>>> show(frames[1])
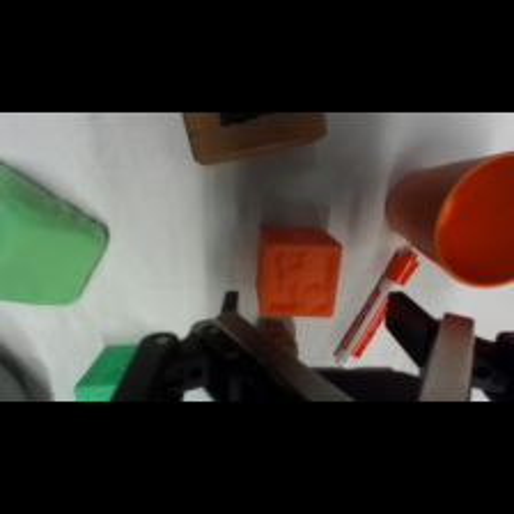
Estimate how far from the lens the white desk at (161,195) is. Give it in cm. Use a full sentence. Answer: The camera's distance to the white desk at (161,195) comes out to 22.4 centimeters.
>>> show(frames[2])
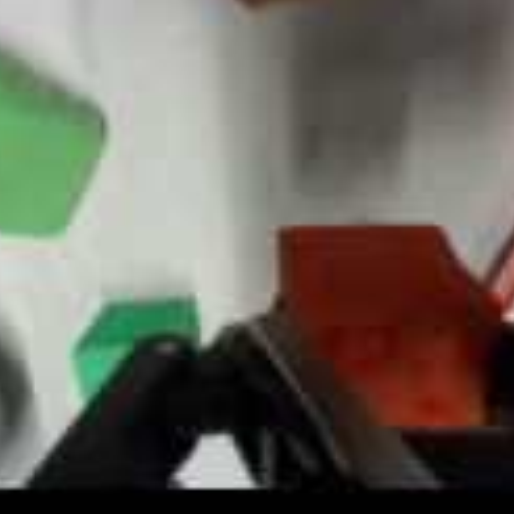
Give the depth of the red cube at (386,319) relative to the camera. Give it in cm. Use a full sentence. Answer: Relative to the camera, the red cube at (386,319) sits at a depth of 12.0 centimeters.
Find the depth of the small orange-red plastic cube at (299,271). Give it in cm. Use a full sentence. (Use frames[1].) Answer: From the look of it, the small orange-red plastic cube at (299,271) is 19.5 centimeters from the camera.
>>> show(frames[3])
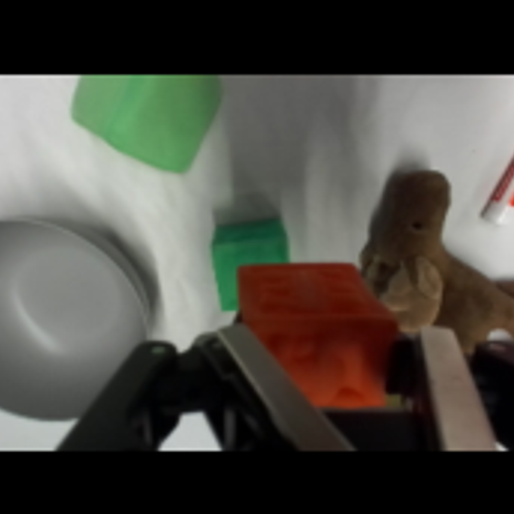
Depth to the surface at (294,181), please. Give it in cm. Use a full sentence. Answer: From where the picture was taken, the surface at (294,181) is about 30.0 centimeters away.
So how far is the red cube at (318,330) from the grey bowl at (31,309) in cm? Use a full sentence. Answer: The distance from the red cube at (318,330) to the grey bowl at (31,309) is 30.9 centimeters.
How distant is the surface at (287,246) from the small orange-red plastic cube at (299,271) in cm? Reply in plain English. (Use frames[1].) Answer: Straight-line distance, the small orange-red plastic cube at (299,271) to the surface at (287,246): 2.1 centimeters.
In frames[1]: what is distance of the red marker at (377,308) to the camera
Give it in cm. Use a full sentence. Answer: The depth of the red marker at (377,308) is 24.9 centimeters.
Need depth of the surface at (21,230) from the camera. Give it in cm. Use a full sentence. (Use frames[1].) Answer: Seen from the camera, the surface at (21,230) lies at a depth of 18.3 centimeters.
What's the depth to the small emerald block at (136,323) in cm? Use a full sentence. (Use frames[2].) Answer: From the look of it, the small emerald block at (136,323) is 29.1 centimeters from the camera.
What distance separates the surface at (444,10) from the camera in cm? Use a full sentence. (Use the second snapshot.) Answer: The surface at (444,10) appears at a camera distance of 24.5 centimeters.
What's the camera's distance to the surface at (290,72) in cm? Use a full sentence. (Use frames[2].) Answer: The surface at (290,72) appears at a camera distance of 26.0 centimeters.
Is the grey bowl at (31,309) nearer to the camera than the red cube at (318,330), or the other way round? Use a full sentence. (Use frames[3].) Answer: From the camera's viewpoint, the closer of the red cube at (318,330) and the grey bowl at (31,309) is the red cube.
